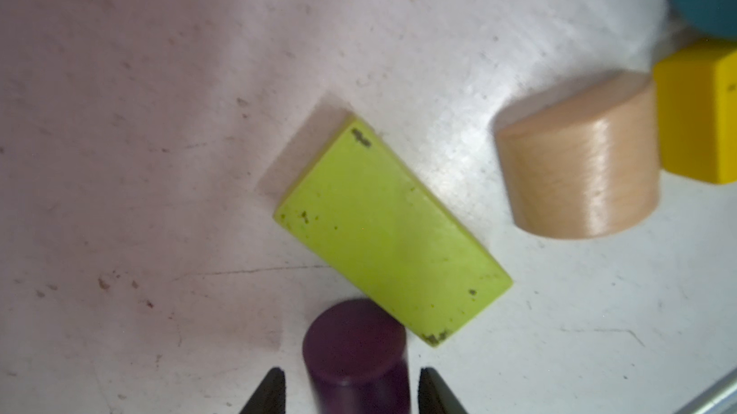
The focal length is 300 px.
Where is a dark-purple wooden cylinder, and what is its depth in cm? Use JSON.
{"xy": [353, 340], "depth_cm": 8.3}
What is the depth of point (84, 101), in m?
0.073
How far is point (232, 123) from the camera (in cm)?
7.6
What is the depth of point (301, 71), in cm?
7.2
